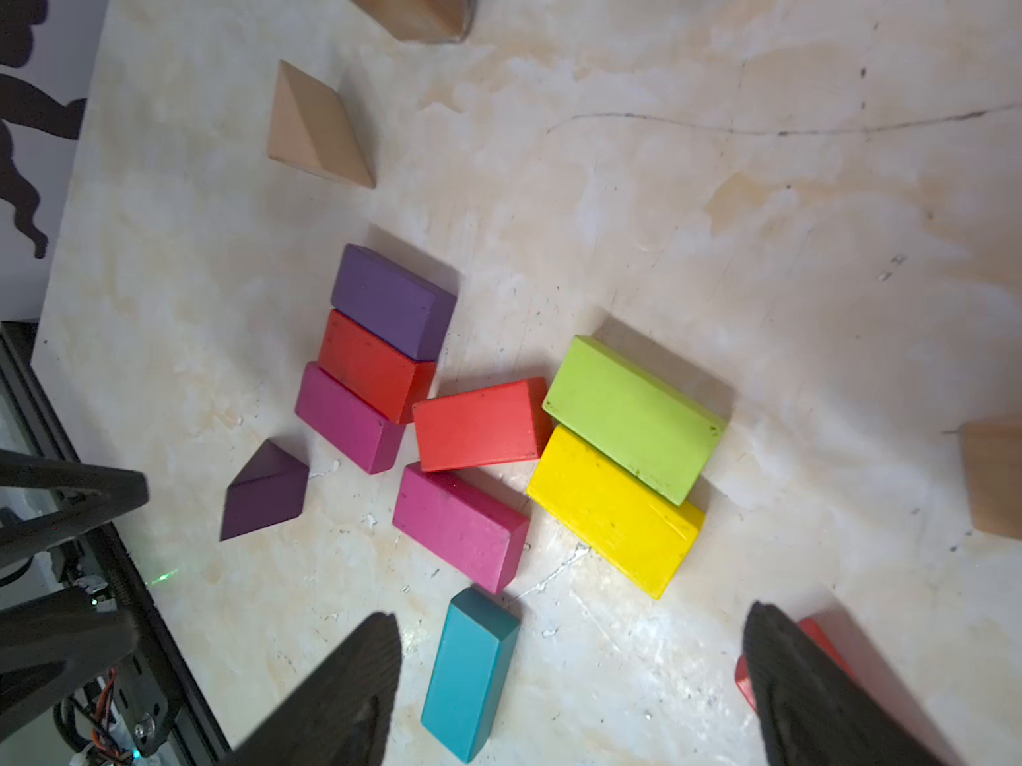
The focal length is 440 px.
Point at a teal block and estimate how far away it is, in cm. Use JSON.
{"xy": [470, 676], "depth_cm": 19.1}
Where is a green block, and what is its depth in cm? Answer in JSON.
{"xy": [636, 416], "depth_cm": 15.6}
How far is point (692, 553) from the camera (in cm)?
16.5
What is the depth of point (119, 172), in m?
0.34
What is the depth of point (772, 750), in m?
0.09
